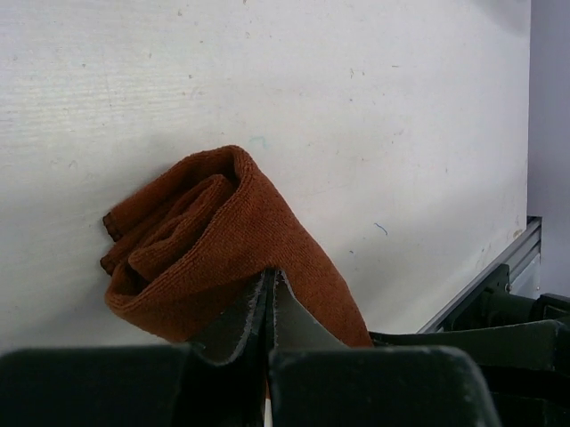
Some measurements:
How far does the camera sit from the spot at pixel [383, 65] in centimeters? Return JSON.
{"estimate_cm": 29.4}

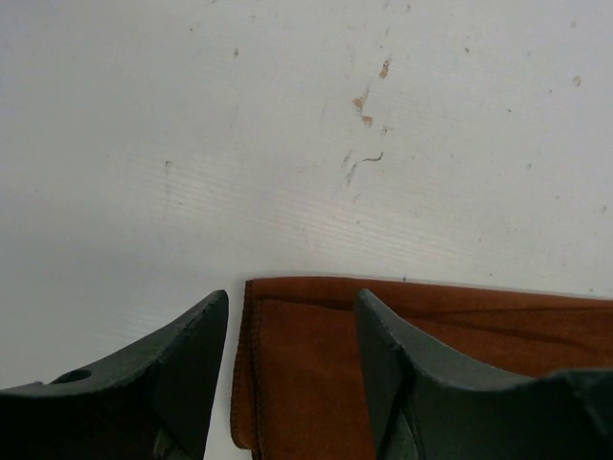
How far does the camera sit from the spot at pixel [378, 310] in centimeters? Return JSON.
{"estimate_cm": 11.8}

